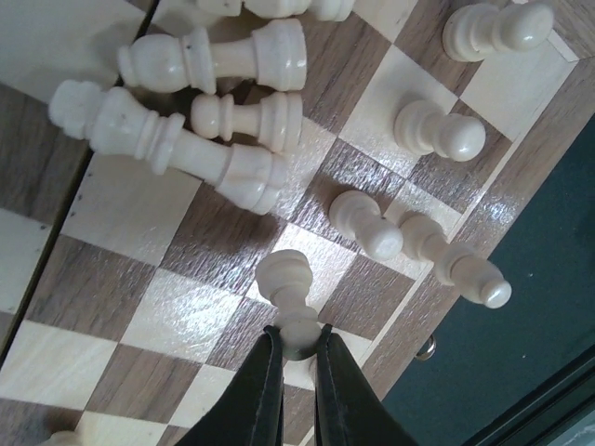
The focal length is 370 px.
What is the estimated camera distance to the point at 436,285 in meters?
0.15

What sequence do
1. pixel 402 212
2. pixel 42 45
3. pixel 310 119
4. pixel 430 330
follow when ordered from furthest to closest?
1. pixel 430 330
2. pixel 402 212
3. pixel 310 119
4. pixel 42 45

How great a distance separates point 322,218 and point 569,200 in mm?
142

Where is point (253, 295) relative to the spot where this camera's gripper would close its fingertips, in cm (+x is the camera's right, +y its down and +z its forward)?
(-1.6, -0.9, 2.9)

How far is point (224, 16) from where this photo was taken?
3.52 inches

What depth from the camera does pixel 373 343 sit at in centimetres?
14.9

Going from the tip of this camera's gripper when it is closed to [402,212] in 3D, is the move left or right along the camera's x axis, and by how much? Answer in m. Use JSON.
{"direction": "right", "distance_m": 0.035}

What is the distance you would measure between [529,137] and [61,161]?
0.492ft

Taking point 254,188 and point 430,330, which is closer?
point 254,188

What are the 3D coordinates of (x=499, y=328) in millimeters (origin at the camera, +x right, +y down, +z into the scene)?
(114, 58, 205)

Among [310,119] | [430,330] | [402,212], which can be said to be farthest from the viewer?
[430,330]

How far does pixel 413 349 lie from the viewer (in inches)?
6.21

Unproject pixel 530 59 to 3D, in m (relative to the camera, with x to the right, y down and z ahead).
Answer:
(0.076, -0.054, 0.118)

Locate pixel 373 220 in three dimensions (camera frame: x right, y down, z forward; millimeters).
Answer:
(21, -1, 102)

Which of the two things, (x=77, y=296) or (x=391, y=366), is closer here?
(x=77, y=296)

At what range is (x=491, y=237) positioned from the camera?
0.14 meters

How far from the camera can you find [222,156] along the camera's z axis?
0.299ft

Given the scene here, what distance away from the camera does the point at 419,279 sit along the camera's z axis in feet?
0.47

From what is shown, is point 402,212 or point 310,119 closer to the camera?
point 310,119

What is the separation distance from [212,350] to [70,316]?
0.05 meters

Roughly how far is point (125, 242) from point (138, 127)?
0.127ft

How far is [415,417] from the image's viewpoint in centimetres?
21.6

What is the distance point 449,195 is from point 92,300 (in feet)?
0.41

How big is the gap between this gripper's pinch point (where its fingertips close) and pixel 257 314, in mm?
36

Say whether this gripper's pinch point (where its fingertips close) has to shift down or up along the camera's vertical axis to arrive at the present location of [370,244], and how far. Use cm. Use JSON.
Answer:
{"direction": "up", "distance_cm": 2.8}

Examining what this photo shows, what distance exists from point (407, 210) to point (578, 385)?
0.23 metres

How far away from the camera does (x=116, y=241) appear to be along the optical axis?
10.5 cm
